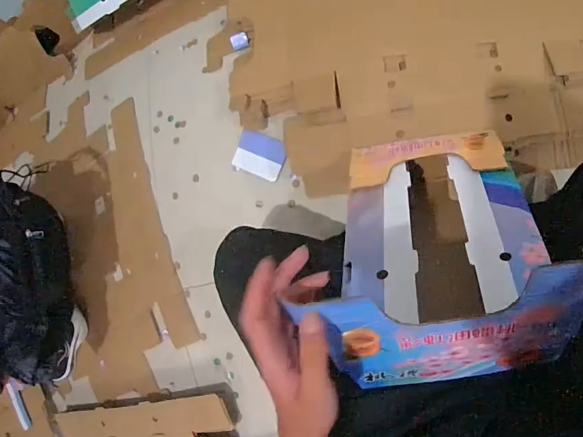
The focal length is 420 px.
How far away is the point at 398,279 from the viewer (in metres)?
0.469

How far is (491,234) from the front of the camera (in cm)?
47.0

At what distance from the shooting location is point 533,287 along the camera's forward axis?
299mm

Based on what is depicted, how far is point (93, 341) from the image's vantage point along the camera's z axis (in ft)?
3.141

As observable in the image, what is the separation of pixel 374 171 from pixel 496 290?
0.952 ft

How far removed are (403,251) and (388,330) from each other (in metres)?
0.163

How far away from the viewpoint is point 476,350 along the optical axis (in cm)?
36.6

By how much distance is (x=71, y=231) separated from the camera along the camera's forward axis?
0.994 m

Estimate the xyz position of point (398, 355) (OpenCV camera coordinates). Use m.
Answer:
(0.100, 0.134, 0.383)

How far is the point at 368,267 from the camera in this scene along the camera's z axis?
0.503m

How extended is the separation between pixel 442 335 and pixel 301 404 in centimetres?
14.4

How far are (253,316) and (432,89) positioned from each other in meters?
0.544

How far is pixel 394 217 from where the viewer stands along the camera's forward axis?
1.811ft

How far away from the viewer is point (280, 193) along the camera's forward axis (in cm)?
83.3

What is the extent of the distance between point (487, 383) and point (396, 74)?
54.8cm

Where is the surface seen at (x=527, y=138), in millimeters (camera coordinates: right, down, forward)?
(412, -149, 651)

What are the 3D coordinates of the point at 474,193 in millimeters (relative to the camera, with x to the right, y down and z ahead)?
(248, -36, 534)
